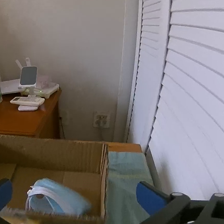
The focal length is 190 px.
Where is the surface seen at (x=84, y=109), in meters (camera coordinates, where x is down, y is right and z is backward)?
(-0.012, -0.138, -0.977)

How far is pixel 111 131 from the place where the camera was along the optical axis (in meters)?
1.043

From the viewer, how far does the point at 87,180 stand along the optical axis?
12.13 inches

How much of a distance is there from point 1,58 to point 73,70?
1.212 feet

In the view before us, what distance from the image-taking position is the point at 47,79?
0.833 meters

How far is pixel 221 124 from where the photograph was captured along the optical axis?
0.186 metres

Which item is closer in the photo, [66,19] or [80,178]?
[80,178]

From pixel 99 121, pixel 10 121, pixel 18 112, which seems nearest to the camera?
pixel 10 121

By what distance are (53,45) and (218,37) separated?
0.773 meters

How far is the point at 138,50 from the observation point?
0.791 m

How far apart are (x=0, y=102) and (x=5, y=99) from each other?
1.21 inches

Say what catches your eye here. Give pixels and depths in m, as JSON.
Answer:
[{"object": "blue face mask", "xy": [56, 199], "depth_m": 0.225}]

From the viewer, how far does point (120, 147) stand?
1.365ft

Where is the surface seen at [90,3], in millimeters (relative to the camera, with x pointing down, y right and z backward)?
(-484, -74, -756)

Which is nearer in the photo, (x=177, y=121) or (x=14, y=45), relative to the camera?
(x=177, y=121)

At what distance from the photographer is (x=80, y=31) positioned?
80.8cm

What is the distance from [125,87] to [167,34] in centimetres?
57.1

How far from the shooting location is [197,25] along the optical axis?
9.33 inches
